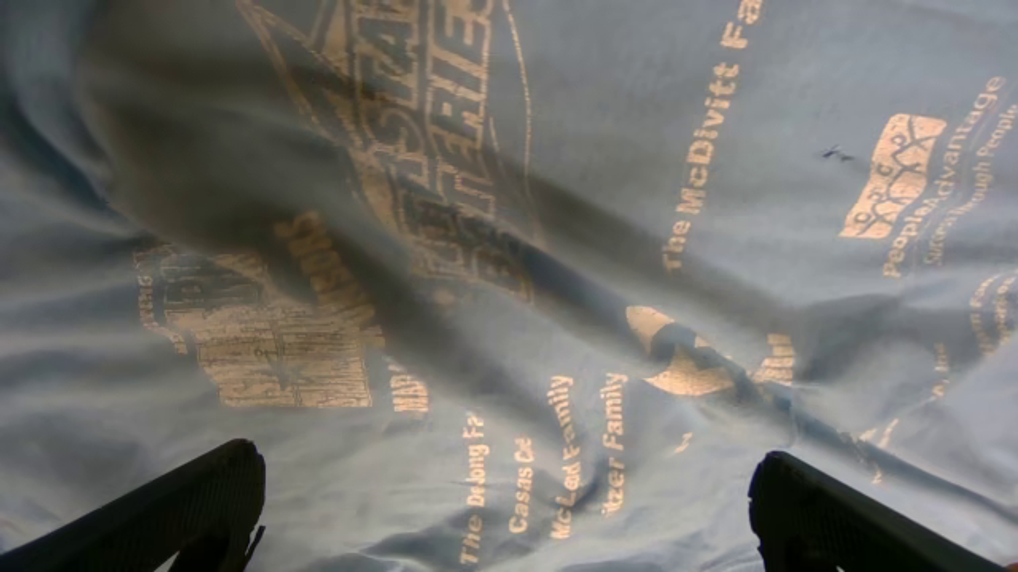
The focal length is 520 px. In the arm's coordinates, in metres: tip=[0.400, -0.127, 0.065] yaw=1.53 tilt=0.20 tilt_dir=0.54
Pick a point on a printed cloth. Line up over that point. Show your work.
Printed cloth: at (525, 272)
Where the gripper would land: (482, 264)
Gap right in the image ≈ 0.012 m
Gap up in the image ≈ -0.004 m
Image right, in the arm's axes = (cos(yaw), sin(yaw)) = (cos(1.53), sin(1.53)) = (0.041, 0.999)
Image up, in the arm's axes = (-sin(yaw), cos(yaw)) = (-0.999, 0.041)
Move = gap right × image right + gap up × image up = 0.012 × (0.041, 0.999) + (-0.004) × (-0.999, 0.041) = (0.004, 0.012) m
New position = tip + move = (0.400, -0.127) + (0.004, 0.012) = (0.404, -0.115) m
Length of the move = √(0.004² + 0.012²) = 0.013 m
Lined up before moving (within 0.02 m)? 0.013 < 0.02, so yes
